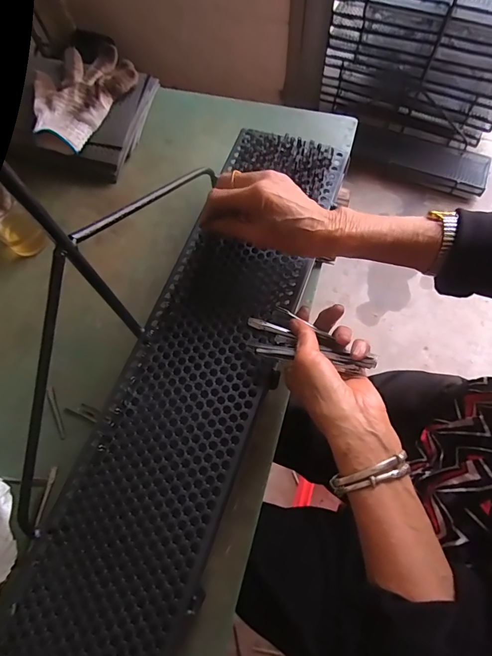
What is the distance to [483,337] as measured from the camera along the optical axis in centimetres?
104.7

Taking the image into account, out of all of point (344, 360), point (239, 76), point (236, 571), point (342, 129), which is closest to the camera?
point (344, 360)

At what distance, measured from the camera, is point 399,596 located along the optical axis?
0.248m

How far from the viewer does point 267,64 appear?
1.352 meters

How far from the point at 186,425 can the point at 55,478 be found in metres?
0.182

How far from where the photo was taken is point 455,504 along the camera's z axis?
33.0 centimetres

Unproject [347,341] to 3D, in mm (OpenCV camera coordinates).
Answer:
(92, 12, 343)

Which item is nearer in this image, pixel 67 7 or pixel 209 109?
pixel 209 109

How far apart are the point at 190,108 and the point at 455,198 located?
3.421 feet

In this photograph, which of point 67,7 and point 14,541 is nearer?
point 14,541

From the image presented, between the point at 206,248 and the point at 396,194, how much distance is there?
112.5cm

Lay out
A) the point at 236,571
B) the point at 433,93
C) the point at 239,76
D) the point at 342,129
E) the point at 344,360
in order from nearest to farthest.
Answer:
the point at 344,360 → the point at 236,571 → the point at 342,129 → the point at 433,93 → the point at 239,76

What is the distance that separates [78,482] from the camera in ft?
1.454

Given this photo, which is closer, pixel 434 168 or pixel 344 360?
pixel 344 360

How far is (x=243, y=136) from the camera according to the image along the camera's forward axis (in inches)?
19.47

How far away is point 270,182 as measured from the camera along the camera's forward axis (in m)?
0.344

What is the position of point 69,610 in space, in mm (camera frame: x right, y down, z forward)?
(-185, 296, 395)

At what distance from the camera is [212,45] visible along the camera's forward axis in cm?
130.2

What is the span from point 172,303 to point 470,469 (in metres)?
0.325

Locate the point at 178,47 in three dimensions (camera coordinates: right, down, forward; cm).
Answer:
(-24.2, -100.8, 135.2)

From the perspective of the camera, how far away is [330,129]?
1.958ft

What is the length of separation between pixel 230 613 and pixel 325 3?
59.04 inches

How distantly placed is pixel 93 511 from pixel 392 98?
1536 millimetres
